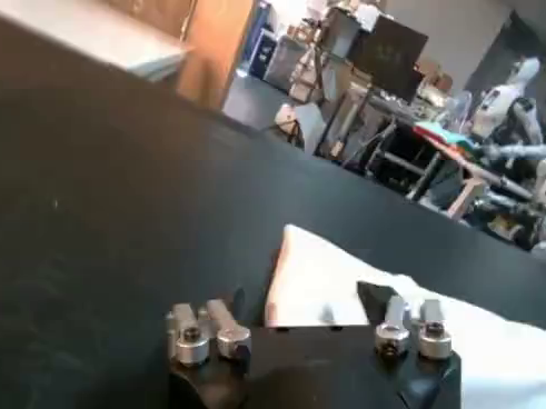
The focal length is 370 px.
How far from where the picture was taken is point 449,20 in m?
6.803

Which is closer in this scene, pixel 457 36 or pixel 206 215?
pixel 206 215

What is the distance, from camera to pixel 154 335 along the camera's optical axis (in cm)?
19.1

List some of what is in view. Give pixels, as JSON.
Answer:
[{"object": "shirt", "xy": [465, 346]}]

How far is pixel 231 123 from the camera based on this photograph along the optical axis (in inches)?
22.09

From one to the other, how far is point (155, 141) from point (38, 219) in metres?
0.187

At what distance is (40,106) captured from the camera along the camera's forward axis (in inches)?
13.84

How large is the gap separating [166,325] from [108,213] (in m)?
0.102

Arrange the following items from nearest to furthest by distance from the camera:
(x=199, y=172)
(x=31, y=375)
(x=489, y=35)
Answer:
(x=31, y=375)
(x=199, y=172)
(x=489, y=35)

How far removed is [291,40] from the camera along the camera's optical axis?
19.539ft

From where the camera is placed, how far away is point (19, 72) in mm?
395

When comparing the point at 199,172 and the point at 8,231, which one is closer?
the point at 8,231

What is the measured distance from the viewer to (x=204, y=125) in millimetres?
507

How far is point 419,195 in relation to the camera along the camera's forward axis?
8.115 feet

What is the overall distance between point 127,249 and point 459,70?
832.7 cm

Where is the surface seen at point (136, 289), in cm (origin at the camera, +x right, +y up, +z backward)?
(-7.8, -4.9, -21.2)

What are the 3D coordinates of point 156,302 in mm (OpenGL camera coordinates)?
(-66, -56, -211)

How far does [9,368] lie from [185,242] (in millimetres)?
133
